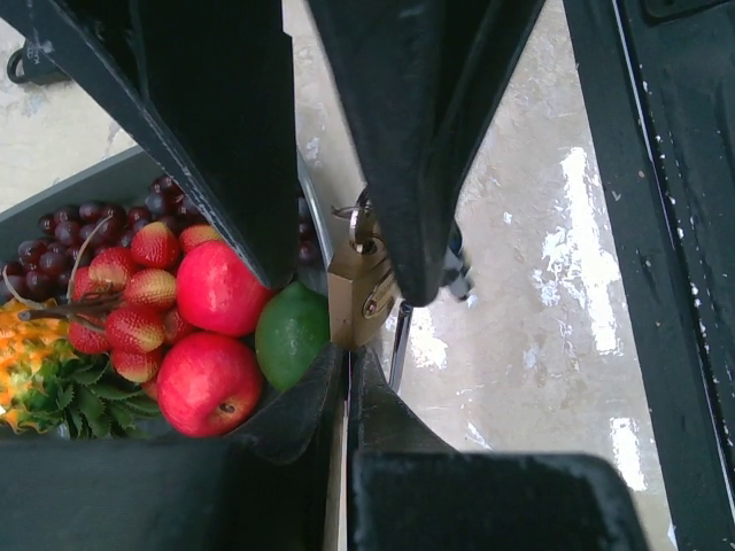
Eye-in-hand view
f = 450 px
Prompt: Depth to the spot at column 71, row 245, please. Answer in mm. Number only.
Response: 390

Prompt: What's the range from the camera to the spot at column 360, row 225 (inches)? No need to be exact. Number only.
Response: 4

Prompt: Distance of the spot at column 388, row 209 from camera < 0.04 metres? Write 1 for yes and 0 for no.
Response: 0

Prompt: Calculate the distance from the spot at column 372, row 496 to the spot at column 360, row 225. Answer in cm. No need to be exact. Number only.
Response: 8

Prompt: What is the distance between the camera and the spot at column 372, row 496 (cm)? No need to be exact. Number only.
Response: 3

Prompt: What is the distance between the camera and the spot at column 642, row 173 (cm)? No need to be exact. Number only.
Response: 33

